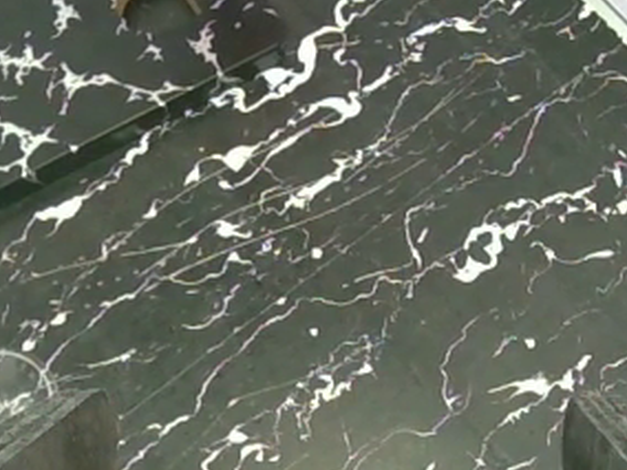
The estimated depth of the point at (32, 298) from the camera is 51.4 cm.
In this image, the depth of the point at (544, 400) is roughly 48.3 cm.
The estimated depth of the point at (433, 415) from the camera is 48.2 cm.
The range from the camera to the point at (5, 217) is 53.4 cm.
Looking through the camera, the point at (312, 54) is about 57.5 cm away.
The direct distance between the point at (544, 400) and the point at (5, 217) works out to 33.6 cm.
